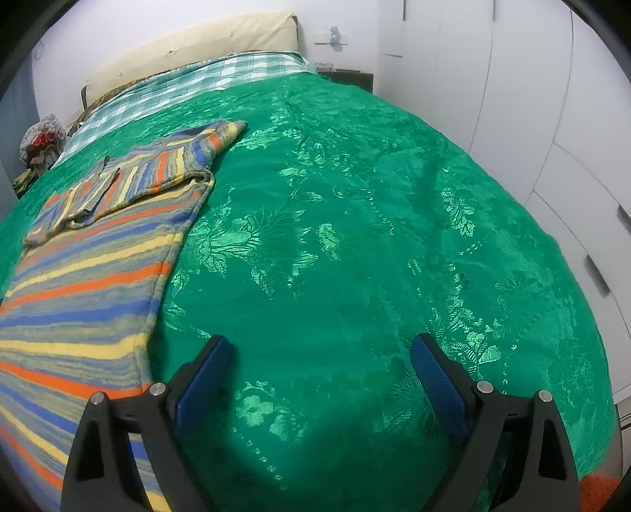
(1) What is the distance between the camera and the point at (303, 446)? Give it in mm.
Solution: Approximately 78 mm.
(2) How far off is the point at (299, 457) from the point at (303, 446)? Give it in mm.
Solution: That's roughly 5 mm.
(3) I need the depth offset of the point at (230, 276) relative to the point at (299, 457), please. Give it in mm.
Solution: Approximately 57 mm.
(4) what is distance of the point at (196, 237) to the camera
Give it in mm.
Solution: Approximately 156 mm.
